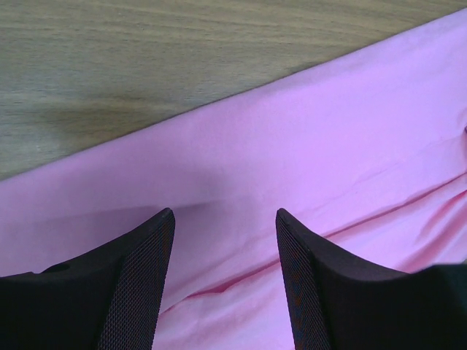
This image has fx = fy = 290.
Ignoring sideways offset, the pink cloth @ x=352, y=142 is ahead of the fingertips along the gripper's pointing direction by 8 centimetres.
The off-center distance of the pink cloth @ x=352, y=142 from the gripper centerline is 9 centimetres right.
